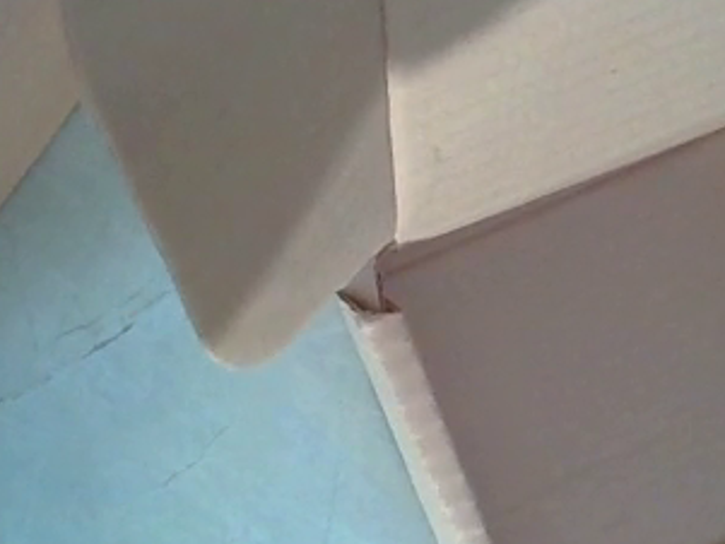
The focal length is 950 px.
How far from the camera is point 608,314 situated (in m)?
0.181

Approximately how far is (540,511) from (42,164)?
111 mm

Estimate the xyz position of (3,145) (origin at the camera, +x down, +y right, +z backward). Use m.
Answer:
(-0.019, -0.054, -0.143)

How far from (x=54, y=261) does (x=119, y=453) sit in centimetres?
3.6

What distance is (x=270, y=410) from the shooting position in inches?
6.83

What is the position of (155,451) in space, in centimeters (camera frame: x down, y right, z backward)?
(3.3, -3.7, -17.0)

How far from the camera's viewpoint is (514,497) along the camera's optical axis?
0.179 meters

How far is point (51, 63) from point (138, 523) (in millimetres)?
82

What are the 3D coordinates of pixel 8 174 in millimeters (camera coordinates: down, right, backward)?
(-16, -58, -154)

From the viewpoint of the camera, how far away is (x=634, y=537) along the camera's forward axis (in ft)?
0.604

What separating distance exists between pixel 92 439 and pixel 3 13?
0.255ft

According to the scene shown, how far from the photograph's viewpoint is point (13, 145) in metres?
0.147

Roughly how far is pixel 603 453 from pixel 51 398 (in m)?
0.104

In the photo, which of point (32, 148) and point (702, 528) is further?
point (702, 528)

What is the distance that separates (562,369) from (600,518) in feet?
0.101

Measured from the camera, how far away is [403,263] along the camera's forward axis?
172 millimetres

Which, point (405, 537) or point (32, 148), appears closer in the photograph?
point (32, 148)

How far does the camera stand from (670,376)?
0.605 feet

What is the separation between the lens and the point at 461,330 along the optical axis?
17.5cm

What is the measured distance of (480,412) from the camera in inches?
6.97
